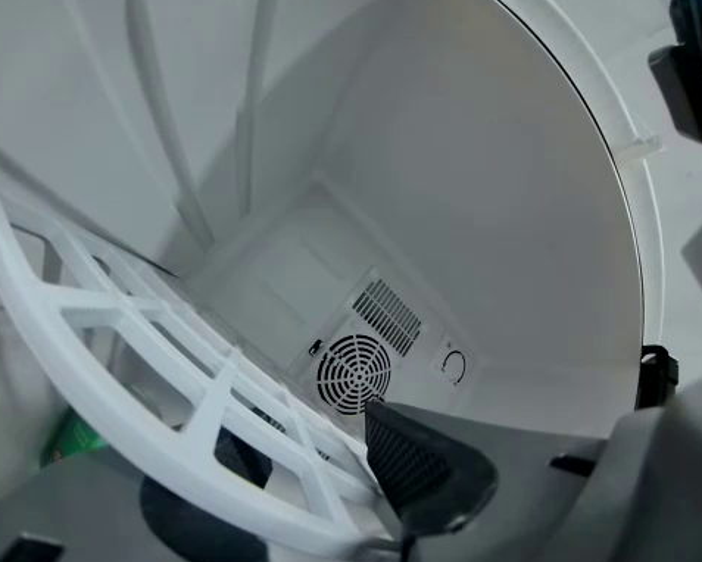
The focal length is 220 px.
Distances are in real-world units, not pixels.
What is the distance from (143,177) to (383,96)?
5.74 inches

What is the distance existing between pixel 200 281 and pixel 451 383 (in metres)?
0.309

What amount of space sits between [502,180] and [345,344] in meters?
0.179

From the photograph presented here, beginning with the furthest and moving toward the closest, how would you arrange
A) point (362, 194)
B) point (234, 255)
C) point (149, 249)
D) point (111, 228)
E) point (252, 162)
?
point (362, 194), point (234, 255), point (252, 162), point (149, 249), point (111, 228)

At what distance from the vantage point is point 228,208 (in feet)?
0.410

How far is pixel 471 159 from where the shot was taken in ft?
0.434

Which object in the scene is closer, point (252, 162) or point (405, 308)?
point (252, 162)

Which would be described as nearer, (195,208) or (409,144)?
(195,208)

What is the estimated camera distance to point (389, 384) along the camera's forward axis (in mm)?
228

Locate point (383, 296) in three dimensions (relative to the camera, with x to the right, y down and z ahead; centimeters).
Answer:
(3.5, 1.6, 24.0)

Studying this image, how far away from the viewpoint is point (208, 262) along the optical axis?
15.8 cm

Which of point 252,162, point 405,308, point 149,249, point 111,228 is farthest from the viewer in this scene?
point 405,308

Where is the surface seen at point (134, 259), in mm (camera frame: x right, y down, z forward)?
(-95, -11, 71)

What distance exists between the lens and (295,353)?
0.626 ft

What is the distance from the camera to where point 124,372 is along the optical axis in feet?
0.366

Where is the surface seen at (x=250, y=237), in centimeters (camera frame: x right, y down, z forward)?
(-8.9, -4.0, 18.5)

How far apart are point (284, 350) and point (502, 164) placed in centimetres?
21.8

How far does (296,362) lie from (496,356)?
257 mm

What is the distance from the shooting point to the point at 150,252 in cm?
8.3

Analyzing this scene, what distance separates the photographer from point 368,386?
202 mm

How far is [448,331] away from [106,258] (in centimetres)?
31.5

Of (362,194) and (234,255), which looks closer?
(234,255)

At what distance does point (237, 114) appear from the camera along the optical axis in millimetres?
70
